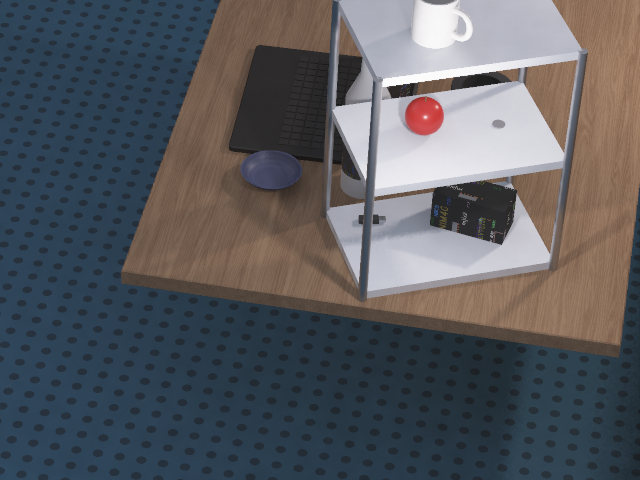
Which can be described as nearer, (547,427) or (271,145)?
(271,145)

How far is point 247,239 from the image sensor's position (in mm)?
3982

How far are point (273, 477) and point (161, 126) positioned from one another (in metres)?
1.072

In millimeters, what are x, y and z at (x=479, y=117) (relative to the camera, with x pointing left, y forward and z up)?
(-258, 3886, 198)

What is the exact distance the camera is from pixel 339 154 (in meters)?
4.146

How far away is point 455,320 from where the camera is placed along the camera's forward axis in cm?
385.3

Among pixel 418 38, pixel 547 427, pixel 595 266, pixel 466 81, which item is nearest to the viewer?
pixel 418 38

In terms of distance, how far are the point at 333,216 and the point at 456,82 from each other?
1.337 ft

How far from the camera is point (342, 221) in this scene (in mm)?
4004

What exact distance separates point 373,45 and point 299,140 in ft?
1.763

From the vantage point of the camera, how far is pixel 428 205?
13.274 ft

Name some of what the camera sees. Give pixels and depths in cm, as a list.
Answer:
- bowl (271, 170): 411.7 cm
- mug (438, 23): 363.2 cm

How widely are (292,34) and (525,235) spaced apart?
0.693m

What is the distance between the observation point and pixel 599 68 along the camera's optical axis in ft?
14.406

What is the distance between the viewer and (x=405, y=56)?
3.643m

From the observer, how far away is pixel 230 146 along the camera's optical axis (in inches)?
163.48

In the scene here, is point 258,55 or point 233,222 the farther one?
point 258,55

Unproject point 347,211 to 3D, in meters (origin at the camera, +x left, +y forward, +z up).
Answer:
(-0.046, 4.025, 0.048)
